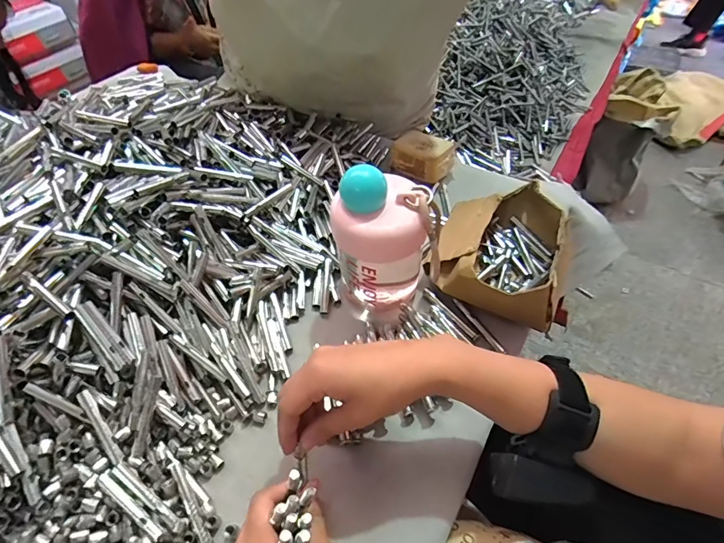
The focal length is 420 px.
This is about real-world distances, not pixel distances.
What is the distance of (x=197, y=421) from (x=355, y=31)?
47.2 cm

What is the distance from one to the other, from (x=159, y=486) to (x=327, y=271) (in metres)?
0.257

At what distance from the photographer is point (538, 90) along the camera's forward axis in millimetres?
1101

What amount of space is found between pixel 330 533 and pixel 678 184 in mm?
2081

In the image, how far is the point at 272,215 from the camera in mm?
506

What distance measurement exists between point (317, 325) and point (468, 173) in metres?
0.325

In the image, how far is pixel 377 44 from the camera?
0.526 metres

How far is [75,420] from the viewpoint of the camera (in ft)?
1.105

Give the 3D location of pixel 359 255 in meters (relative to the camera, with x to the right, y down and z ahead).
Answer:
(-0.002, -0.015, 0.380)

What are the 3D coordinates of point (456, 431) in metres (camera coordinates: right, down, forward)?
(0.085, 0.143, 0.373)

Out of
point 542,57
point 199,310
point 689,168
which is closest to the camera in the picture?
point 199,310

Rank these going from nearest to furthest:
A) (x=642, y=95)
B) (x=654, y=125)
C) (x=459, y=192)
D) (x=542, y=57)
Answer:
(x=459, y=192)
(x=542, y=57)
(x=654, y=125)
(x=642, y=95)

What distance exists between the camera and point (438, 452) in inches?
14.33

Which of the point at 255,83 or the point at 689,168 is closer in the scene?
the point at 255,83

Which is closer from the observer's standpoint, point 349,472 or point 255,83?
point 349,472

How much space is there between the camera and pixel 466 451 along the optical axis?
14.31 inches

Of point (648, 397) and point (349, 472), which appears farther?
point (349, 472)

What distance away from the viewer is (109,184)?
1.467 feet

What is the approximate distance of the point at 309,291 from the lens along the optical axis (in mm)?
473

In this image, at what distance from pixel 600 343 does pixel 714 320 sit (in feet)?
1.285

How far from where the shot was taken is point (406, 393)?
288mm

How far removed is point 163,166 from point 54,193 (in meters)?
0.111

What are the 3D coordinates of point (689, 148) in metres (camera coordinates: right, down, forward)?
(1.572, -0.592, 1.997)
